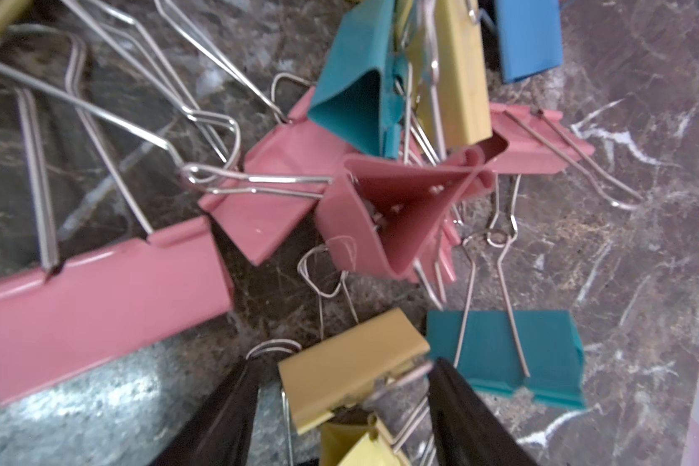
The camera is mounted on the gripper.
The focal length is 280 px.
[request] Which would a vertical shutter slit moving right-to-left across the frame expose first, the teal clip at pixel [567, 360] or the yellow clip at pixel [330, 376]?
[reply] the teal clip
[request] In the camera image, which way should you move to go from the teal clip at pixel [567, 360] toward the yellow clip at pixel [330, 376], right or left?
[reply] left
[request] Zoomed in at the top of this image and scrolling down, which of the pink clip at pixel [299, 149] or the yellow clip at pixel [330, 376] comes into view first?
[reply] the pink clip
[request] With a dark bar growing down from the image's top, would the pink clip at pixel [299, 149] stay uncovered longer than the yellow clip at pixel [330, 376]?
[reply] no
